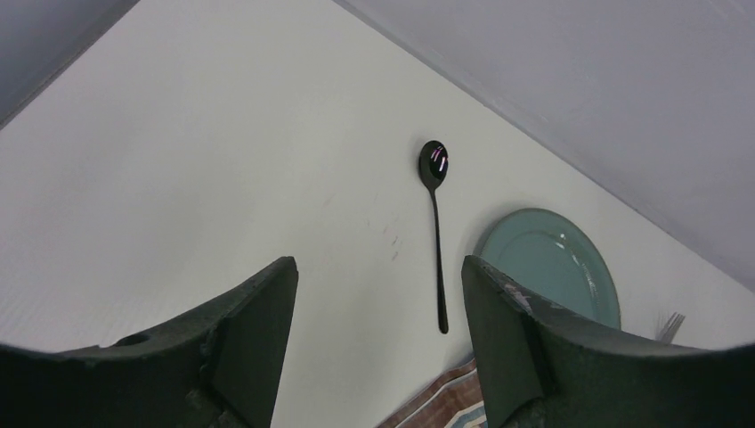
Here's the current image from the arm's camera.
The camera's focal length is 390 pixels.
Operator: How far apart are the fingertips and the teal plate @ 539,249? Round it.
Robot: Close to 38 cm.
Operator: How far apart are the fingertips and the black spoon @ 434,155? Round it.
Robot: Close to 30 cm.
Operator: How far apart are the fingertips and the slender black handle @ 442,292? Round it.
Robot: Close to 27 cm.
